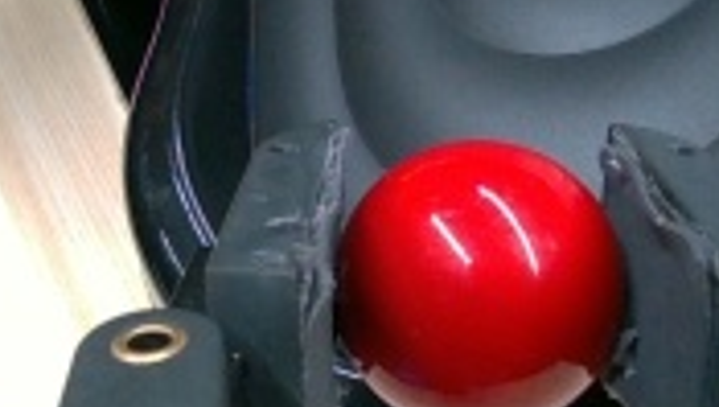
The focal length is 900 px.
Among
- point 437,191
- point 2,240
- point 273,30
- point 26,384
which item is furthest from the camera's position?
point 2,240

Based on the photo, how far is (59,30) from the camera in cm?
32.7

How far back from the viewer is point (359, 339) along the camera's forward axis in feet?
0.29

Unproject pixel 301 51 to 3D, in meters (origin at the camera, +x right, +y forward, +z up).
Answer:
(-0.011, 0.168, 0.029)

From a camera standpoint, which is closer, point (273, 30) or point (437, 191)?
point (437, 191)

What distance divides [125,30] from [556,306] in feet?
0.84

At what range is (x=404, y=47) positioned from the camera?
15.9cm

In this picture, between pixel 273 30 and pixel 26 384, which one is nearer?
pixel 273 30

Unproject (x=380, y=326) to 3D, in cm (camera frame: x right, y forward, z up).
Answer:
(0.2, 8.6, -1.2)

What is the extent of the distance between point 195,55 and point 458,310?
0.300ft

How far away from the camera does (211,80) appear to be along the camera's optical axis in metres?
0.16

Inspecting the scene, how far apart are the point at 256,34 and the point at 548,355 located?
0.352ft

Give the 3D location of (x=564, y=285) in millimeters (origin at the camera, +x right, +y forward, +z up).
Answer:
(19, 84, -8)

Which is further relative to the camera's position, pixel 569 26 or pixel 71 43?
pixel 71 43

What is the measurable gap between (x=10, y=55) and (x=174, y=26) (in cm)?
18.1

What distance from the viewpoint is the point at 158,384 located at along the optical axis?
2.60 inches

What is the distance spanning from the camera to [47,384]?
9.51 inches

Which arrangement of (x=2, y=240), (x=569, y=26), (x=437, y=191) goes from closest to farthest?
(x=437, y=191) < (x=569, y=26) < (x=2, y=240)

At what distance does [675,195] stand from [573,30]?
0.212 ft

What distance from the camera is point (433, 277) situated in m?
0.08

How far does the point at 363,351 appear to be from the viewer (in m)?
0.09

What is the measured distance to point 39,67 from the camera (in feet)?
1.03
